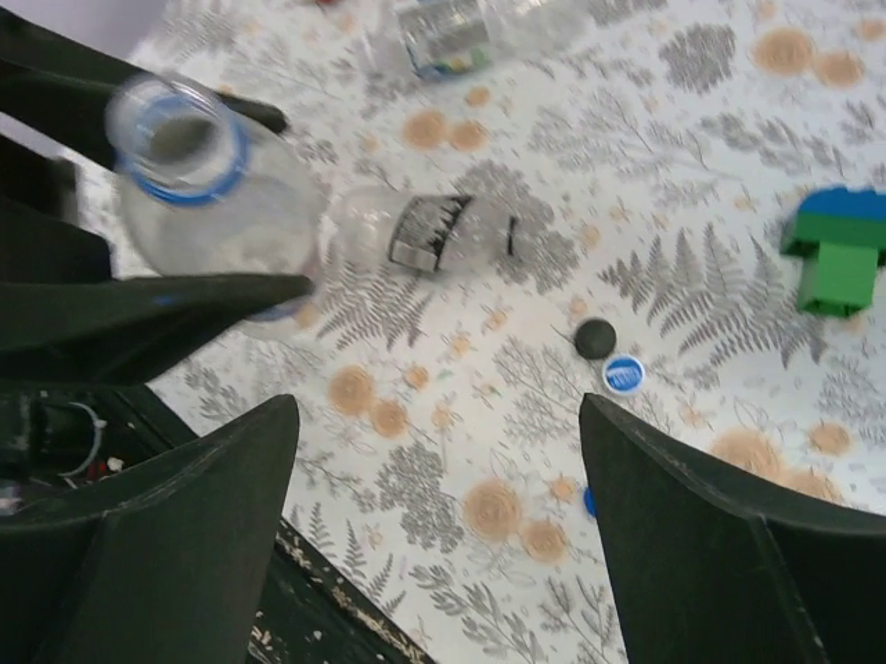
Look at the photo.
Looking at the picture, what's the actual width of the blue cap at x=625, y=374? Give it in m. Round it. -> 0.03 meters
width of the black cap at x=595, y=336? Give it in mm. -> 32 millimeters
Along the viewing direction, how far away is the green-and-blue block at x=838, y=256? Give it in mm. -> 341 millimeters
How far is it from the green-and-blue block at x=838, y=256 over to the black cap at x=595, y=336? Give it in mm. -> 158 millimeters
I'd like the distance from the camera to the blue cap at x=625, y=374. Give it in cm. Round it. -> 38 centimeters
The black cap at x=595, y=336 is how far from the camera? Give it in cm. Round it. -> 39 centimeters
